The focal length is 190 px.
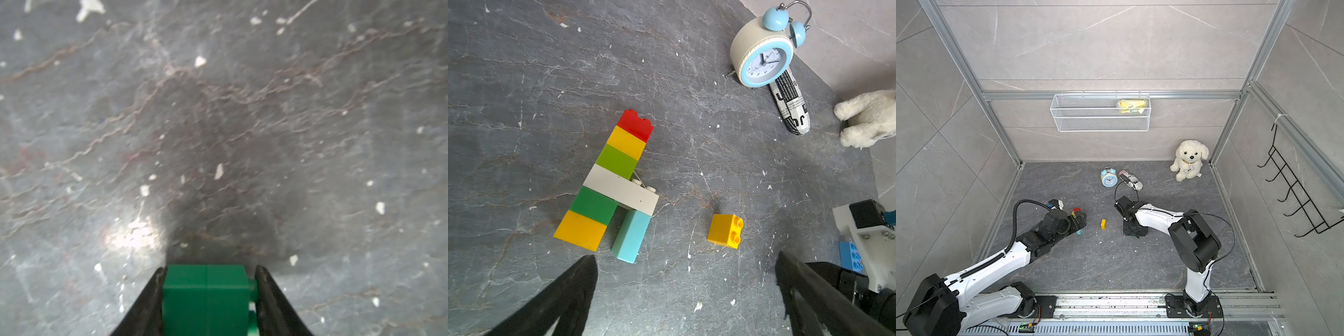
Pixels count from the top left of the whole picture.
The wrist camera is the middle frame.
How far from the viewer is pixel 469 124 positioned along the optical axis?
16.1 cm

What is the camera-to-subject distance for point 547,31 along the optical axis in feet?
0.652

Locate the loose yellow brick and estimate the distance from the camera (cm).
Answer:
[724, 231], 21.3 cm

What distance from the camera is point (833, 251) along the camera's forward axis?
0.351m

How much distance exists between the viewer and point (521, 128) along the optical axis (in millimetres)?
175

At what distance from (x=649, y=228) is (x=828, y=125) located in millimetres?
525

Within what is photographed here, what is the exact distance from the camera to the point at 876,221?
0.199m

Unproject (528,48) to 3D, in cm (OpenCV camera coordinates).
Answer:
(-13.7, -10.8, 18.9)

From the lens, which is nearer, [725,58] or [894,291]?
[894,291]

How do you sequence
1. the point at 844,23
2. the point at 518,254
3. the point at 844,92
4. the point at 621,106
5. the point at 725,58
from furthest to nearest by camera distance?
the point at 844,92 > the point at 844,23 > the point at 725,58 > the point at 621,106 > the point at 518,254

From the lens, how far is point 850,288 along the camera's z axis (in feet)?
0.587

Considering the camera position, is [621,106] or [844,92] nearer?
[621,106]

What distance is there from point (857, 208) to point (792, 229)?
11.2 centimetres

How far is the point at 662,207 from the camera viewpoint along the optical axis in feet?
0.713

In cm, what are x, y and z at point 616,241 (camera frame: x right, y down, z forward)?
(-5.0, 6.3, 18.2)

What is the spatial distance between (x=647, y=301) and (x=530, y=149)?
0.562 feet

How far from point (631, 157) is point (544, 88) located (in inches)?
4.13

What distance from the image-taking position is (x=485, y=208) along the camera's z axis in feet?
0.513
